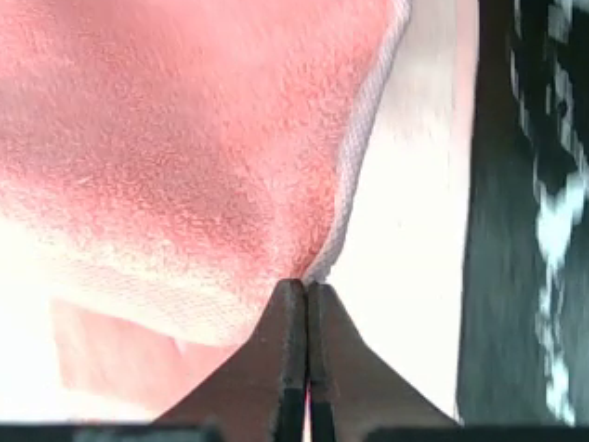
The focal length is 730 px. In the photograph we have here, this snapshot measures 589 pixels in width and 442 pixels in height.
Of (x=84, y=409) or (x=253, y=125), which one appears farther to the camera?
(x=84, y=409)

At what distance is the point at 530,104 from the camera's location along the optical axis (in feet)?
0.718

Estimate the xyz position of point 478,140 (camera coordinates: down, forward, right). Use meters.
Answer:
(-0.026, 0.229, 0.058)

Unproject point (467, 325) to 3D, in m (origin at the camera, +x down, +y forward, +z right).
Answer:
(0.036, 0.248, 0.059)

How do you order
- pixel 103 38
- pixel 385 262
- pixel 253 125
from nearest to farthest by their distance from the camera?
1. pixel 253 125
2. pixel 103 38
3. pixel 385 262

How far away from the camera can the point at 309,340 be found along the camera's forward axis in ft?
0.359

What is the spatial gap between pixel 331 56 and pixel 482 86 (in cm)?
7.6

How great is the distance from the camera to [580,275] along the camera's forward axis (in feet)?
0.741

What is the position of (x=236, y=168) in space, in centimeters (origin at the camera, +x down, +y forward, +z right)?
(-1.2, 17.0, -1.3)

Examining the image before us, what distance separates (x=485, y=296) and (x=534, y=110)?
0.064 metres

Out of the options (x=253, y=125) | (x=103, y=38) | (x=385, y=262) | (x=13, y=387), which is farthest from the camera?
(x=13, y=387)

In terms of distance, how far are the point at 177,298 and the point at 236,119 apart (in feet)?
0.146

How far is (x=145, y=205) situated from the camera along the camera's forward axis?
175mm

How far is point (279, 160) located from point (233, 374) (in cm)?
7.7

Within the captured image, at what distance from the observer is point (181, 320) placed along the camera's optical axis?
0.556ft

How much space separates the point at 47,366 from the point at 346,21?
0.814ft

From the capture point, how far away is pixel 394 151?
0.231m

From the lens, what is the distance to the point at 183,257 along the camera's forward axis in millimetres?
167

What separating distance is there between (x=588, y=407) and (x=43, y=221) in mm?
178

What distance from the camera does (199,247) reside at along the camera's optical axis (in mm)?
166

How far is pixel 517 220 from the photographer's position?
23.0 cm

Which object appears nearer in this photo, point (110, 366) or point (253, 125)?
point (253, 125)

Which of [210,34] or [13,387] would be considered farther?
[13,387]
